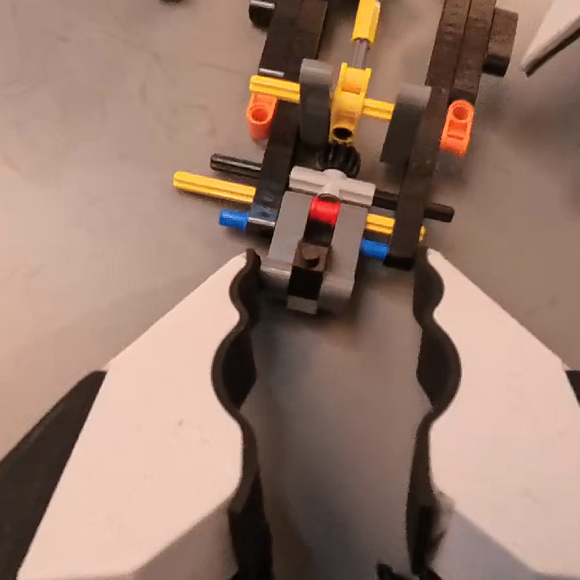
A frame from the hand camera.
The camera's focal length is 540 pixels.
From where the picture was taken, the surface at (261,556) is about 0.14 m away.
The distance between the camera and the surface at (384,563) comes out to 0.14 m.
The surface at (158,566) is at a depth of 0.06 m.
The camera sees the surface at (278,423) at a depth of 0.15 m.
Measured point to point, the surface at (384,563) and the surface at (158,566) are 0.10 m apart.
Looking through the camera, the surface at (306,541) is about 0.14 m away.
The camera depth at the surface at (513,450) is 0.07 m.
